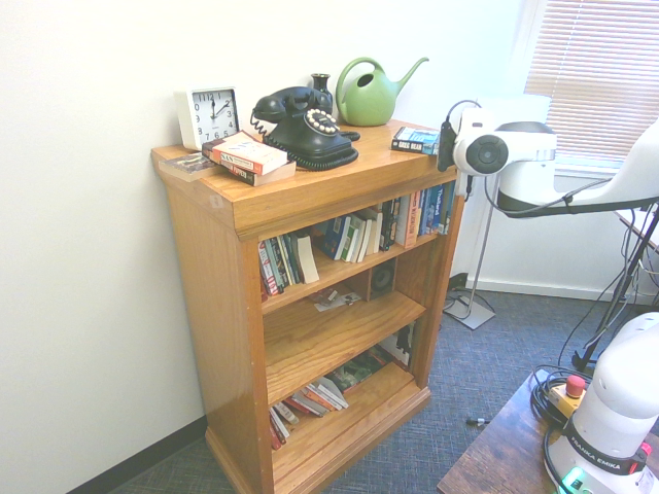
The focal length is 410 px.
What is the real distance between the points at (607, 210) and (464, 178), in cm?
29.9
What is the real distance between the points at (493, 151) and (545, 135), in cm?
10.2
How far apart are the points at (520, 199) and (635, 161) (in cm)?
18.9
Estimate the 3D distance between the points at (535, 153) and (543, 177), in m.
0.05
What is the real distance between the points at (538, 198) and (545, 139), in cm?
10.3
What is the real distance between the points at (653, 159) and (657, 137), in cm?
3.0
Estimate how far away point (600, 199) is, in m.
0.66
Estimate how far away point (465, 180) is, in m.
0.90
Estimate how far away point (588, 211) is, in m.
0.68
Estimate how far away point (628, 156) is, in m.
0.61
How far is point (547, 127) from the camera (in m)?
0.73
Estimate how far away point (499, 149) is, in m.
0.71
